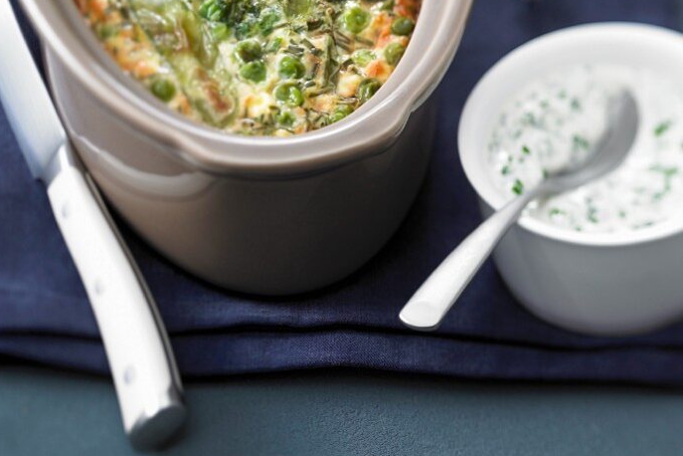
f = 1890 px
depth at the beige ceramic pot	22.8 inches
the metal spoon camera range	25.5 inches
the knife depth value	24.7 inches
